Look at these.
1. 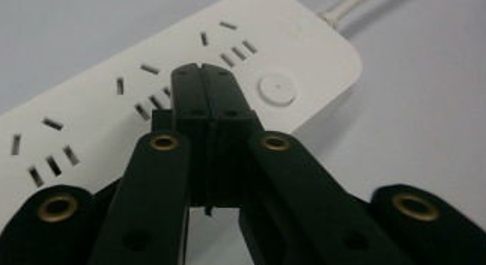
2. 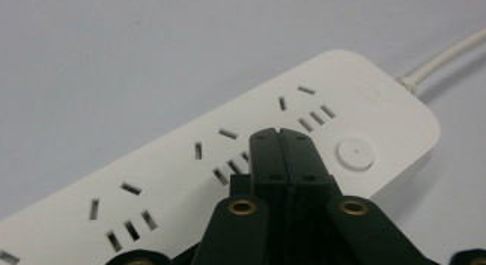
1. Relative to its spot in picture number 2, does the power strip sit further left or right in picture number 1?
left
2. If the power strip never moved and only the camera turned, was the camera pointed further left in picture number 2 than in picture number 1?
yes
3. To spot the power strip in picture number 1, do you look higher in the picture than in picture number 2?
yes
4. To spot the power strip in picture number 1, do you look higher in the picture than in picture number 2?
yes
